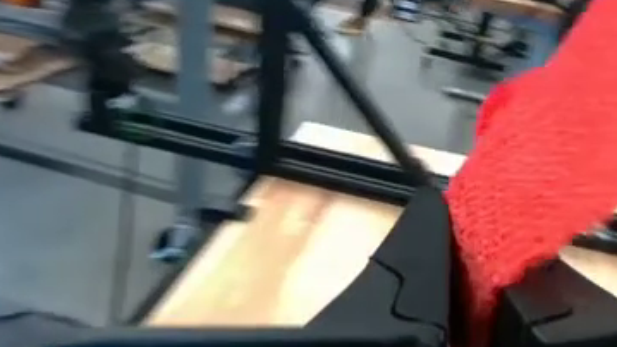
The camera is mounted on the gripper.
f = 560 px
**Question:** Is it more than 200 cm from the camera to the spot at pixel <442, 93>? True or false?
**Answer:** True

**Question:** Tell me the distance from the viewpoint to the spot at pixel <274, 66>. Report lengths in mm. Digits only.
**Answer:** 685

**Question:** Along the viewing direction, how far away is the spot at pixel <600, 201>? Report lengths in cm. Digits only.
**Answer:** 7.5

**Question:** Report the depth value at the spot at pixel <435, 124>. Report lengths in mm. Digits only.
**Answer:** 2704

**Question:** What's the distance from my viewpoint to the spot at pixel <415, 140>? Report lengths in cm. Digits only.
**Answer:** 253.6

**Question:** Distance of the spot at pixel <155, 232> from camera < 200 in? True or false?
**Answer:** True

